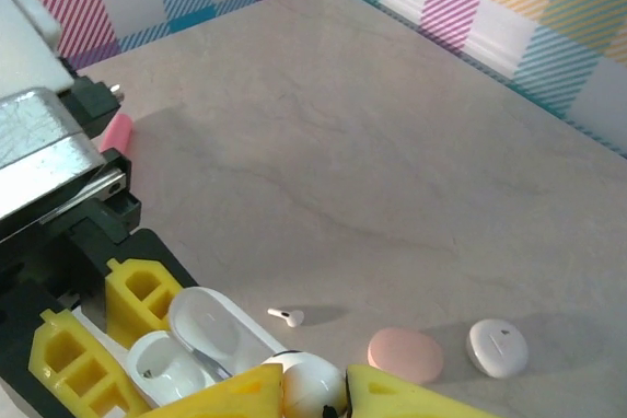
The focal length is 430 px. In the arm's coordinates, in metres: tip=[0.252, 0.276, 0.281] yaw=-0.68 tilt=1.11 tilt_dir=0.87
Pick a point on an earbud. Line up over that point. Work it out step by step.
Earbud: pixel (294, 317)
Spot straight below the gripper: (314, 387)
Gap right in the image ≈ -0.005 m
Gap up in the image ≈ 0.136 m
Image right, in the arm's axes = (cos(yaw), sin(yaw)) = (cos(-0.68), sin(-0.68)) = (0.778, -0.629)
Image up, in the arm's axes = (-sin(yaw), cos(yaw)) = (0.629, 0.778)
Move = gap right × image right + gap up × image up = -0.005 × (0.778, -0.629) + 0.136 × (0.629, 0.778) = (0.082, 0.109) m
Target = tip + move = (0.252, 0.276) + (0.082, 0.109) = (0.334, 0.385) m
Distance to move = √(0.082² + 0.109²) = 0.136 m
Lined up before moving (within 0.02 m)? 0.136 ≥ 0.02, so no
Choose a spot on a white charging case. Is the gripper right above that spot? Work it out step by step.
White charging case: pixel (171, 363)
Spot straight below the gripper: (314, 387)
Gap right in the image ≈ -0.047 m
Gap up in the image ≈ 0.023 m
Image right, in the arm's axes = (cos(yaw), sin(yaw)) = (cos(-0.68), sin(-0.68)) = (0.778, -0.629)
Image up, in the arm's axes = (-sin(yaw), cos(yaw)) = (0.629, 0.778)
Move = gap right × image right + gap up × image up = -0.047 × (0.778, -0.629) + 0.023 × (0.629, 0.778) = (-0.022, 0.047) m
Target = tip + move = (0.252, 0.276) + (-0.022, 0.047) = (0.230, 0.323) m
Distance to move = √((-0.022)² + 0.047²) = 0.052 m
Lined up (within 0.02 m)? 0.052 ≥ 0.02, so no
